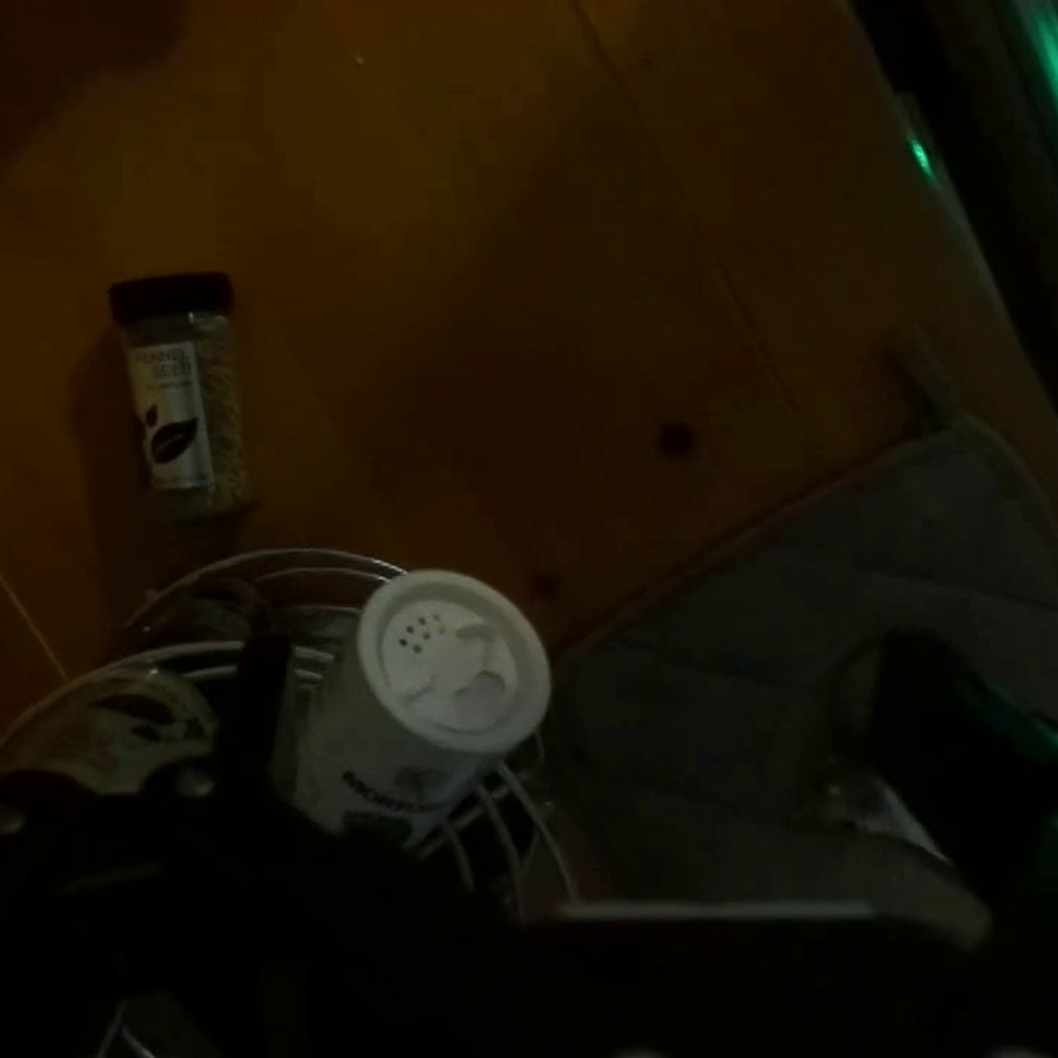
To carry something from the fennel seed jar @ (190, 398) over to the bottle @ (454, 663), which direction in the camera image does the arm travel, right or left? right
Measuring distance in pixels from the image's bottom edge, which of the fennel seed jar @ (190, 398) or the bottle @ (454, 663) is farther? the fennel seed jar
Scanning this image left to right, as in English, would you reach the fennel seed jar @ (190, 398) before or after the centre? before
If both were the same real size, which would look bigger in the photo: the fennel seed jar @ (190, 398) or the bottle @ (454, 663)? the bottle
